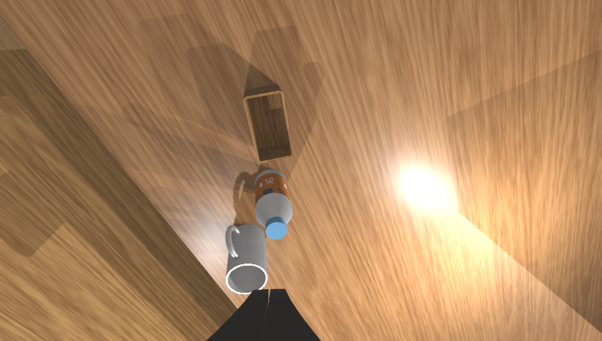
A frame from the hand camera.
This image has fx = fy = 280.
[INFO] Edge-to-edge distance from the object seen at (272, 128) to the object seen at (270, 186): 4 centimetres
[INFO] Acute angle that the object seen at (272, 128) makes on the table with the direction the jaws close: 82°
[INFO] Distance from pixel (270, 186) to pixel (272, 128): 10 centimetres
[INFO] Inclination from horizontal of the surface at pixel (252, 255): 90°
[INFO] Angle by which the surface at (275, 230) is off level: 0°
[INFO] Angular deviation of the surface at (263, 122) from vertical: 90°
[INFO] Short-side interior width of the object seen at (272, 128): 5 centimetres
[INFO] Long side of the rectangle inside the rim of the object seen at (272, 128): 10 centimetres
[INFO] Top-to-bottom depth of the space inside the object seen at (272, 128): 5 centimetres
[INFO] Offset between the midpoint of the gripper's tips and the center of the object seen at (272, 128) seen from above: 4 centimetres
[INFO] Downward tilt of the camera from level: 63°
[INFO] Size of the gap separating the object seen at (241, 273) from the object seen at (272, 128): 14 centimetres
